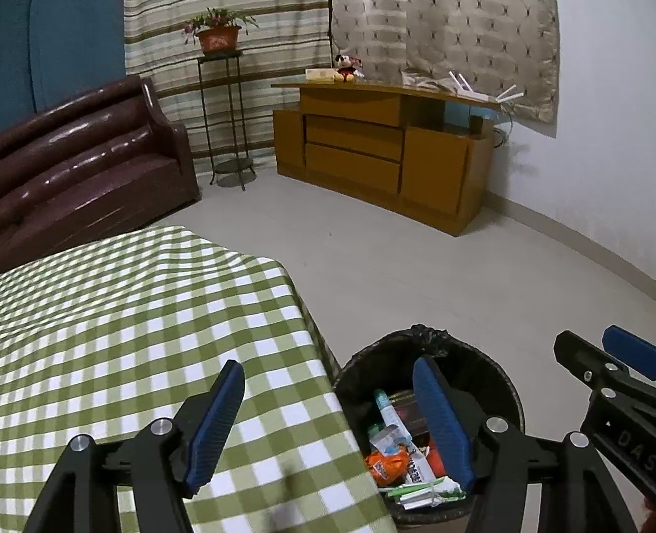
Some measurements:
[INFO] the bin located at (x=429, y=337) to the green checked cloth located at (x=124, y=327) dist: 312 millimetres.
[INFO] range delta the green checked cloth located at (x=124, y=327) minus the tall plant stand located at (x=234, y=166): -1694 millimetres.
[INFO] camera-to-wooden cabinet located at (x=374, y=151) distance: 1431 millimetres.
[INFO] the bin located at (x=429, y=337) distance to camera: 331 millimetres.
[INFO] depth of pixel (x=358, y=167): 1550 millimetres.
